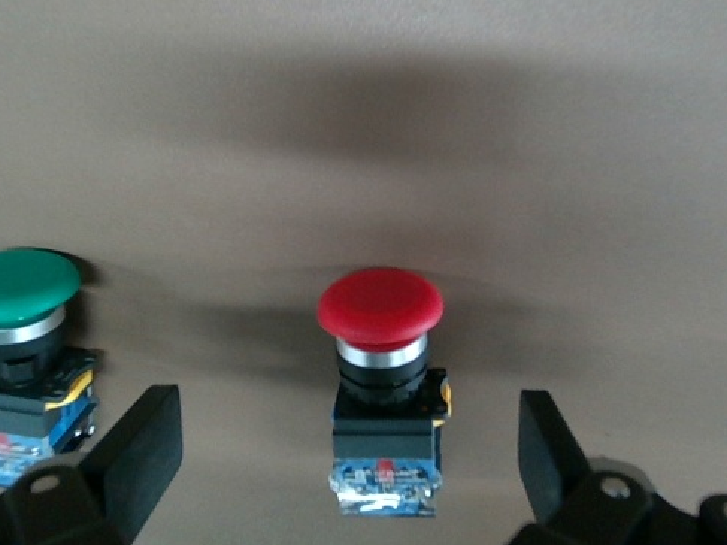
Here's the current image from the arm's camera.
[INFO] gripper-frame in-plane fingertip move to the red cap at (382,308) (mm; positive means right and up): (8, 24)
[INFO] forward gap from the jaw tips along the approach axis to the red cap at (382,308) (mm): 14
